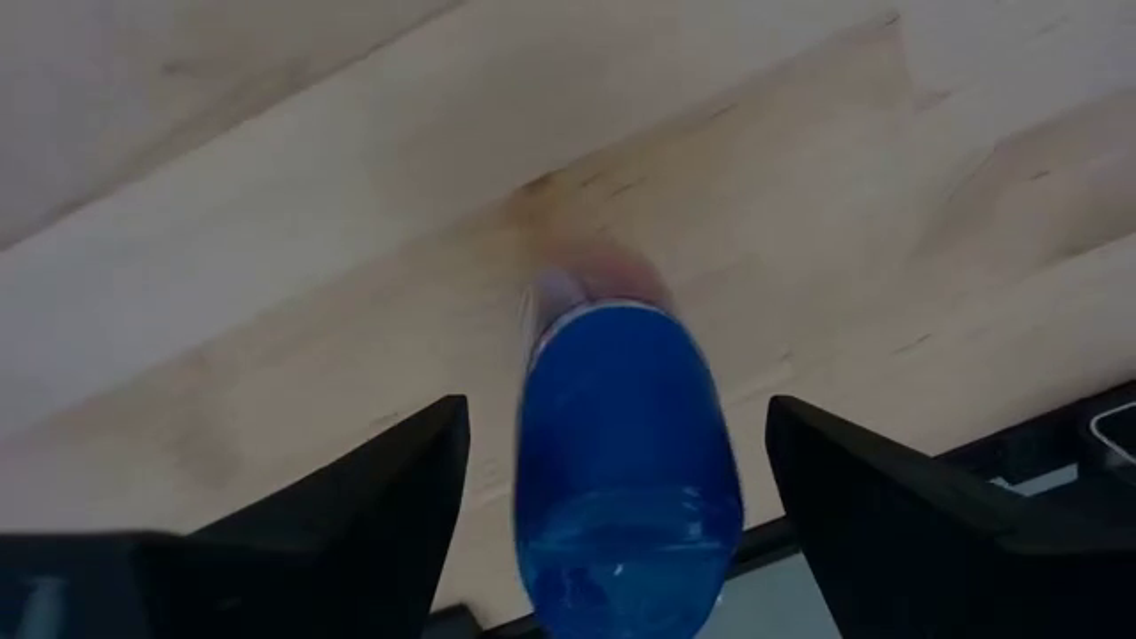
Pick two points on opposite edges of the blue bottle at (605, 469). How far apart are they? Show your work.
Physical span ≈ 3.8 cm
Opposite edges: (517, 469), (735, 469)
Apparent span = 735 − 517 = 218 px
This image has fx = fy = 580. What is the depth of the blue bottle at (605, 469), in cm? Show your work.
Distance = focal length × physical span / apparent span = 580 × 3.8 / 218 = 10.1 cm
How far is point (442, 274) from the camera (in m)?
0.173
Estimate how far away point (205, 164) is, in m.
0.157
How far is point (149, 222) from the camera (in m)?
0.163
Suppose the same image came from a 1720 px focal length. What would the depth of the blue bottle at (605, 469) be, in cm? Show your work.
Distance = focal length × physical span / apparent span = 1720 × 3.8 / 218 = 30.0 cm
